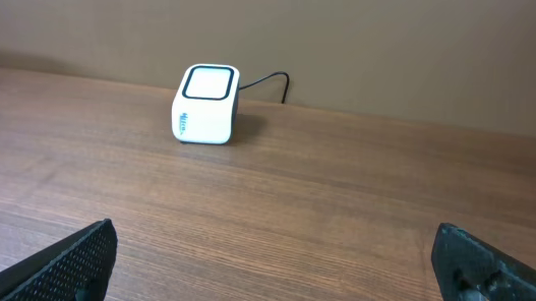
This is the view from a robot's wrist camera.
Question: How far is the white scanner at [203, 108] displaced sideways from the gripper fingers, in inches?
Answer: 4.2 inches to the left.

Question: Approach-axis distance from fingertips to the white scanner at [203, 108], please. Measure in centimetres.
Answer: 37.1 centimetres.

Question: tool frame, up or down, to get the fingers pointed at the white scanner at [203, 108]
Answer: Down.

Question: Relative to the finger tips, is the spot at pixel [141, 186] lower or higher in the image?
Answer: Higher.

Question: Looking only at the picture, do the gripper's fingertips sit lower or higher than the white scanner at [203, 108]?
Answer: Lower.

